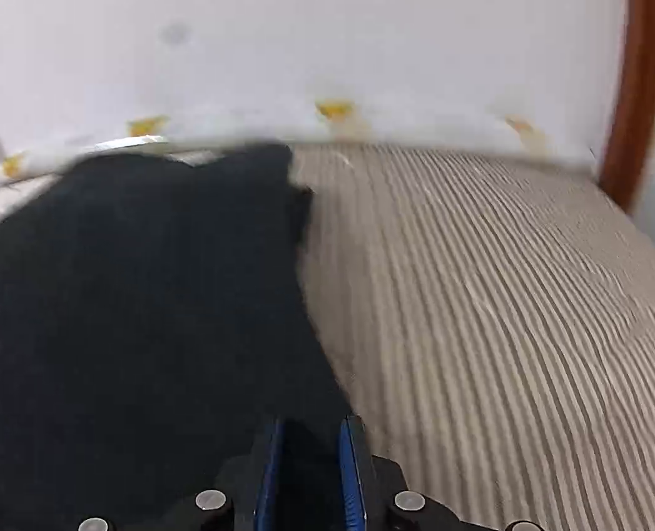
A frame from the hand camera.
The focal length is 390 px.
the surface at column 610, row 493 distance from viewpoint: 126 mm
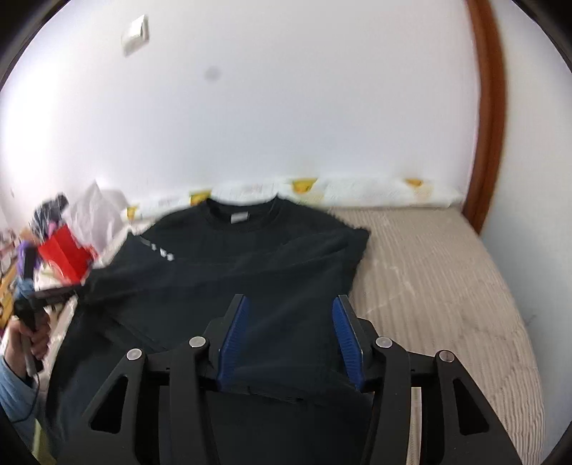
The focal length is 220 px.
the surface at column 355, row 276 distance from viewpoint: 296 mm
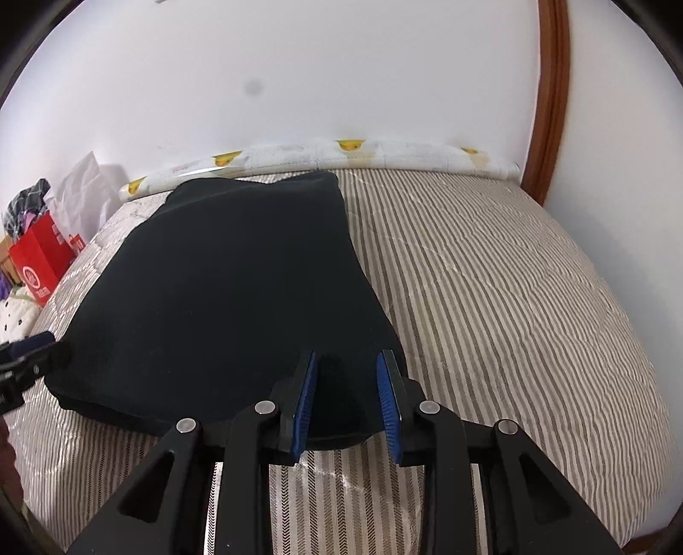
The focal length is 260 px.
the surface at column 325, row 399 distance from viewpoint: 117 mm
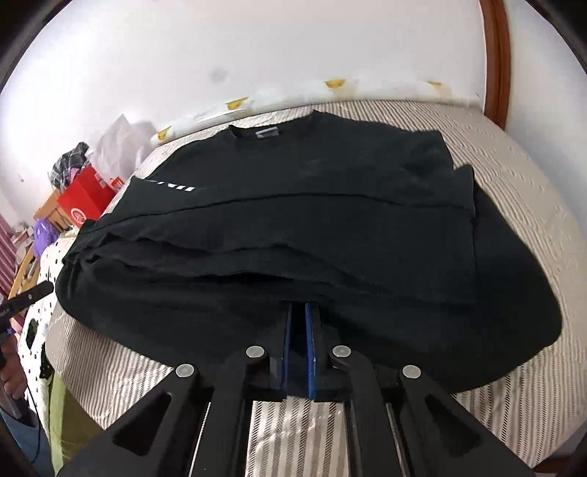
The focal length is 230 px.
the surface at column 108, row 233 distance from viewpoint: 204 mm
